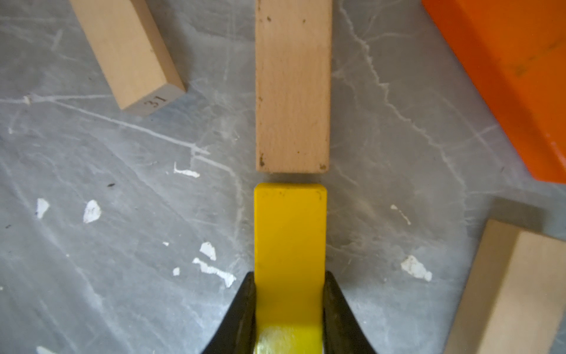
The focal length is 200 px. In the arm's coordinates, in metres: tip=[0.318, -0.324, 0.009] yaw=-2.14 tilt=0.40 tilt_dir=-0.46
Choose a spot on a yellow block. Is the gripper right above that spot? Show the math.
Yellow block: at (289, 233)
Spot straight below the gripper: (284, 283)
Offset right in the image ≈ 0.002 m
Offset up in the image ≈ 0.028 m
Image right, in the arm's axes = (cos(yaw), sin(yaw)) = (cos(-2.14), sin(-2.14)) = (-0.539, -0.842)
Image up, in the arm's axes = (-sin(yaw), cos(yaw)) = (0.842, -0.539)
Move = offset right × image right + offset up × image up = 0.002 × (-0.539, -0.842) + 0.028 × (0.842, -0.539) = (0.022, -0.017) m
Target = tip + move = (0.318, -0.324) + (0.022, -0.017) = (0.340, -0.341) m
Distance to move = √(0.022² + (-0.017)²) = 0.028 m
Lined up (within 0.02 m)? 0.028 ≥ 0.02, so no
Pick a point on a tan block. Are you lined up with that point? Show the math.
Tan block: at (292, 92)
Spot straight below the gripper: (284, 283)
Offset right in the image ≈ 0.003 m
Offset up in the image ≈ 0.080 m
Image right, in the arm's axes = (cos(yaw), sin(yaw)) = (cos(-2.14), sin(-2.14)) = (-0.539, -0.842)
Image up, in the arm's axes = (-sin(yaw), cos(yaw)) = (0.842, -0.539)
Move = offset right × image right + offset up × image up = 0.003 × (-0.539, -0.842) + 0.080 × (0.842, -0.539) = (0.066, -0.046) m
Target = tip + move = (0.318, -0.324) + (0.066, -0.046) = (0.384, -0.370) m
Distance to move = √(0.066² + (-0.046)²) = 0.080 m
Lined up (within 0.02 m)? 0.080 ≥ 0.02, so no
